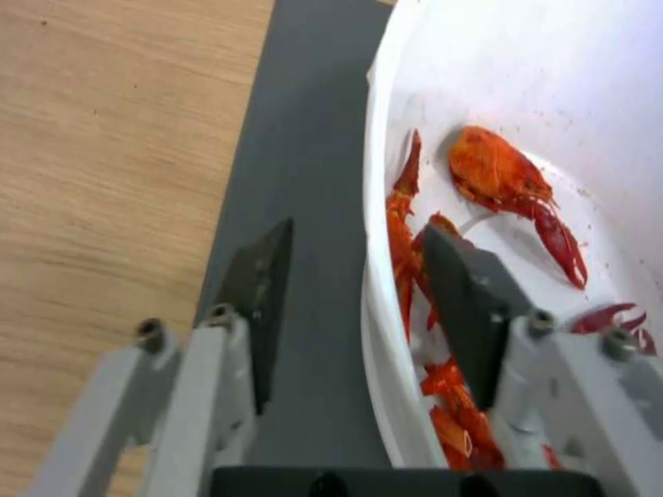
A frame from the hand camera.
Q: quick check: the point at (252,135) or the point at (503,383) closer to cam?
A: The point at (503,383).
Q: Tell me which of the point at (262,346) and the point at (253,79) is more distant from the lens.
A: The point at (253,79).
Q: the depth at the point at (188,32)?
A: 22.2 cm.
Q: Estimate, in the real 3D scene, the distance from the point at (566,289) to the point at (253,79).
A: 21.0 cm.
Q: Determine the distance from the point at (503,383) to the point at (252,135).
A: 16.5 cm.
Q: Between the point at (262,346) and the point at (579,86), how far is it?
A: 19.9 cm.
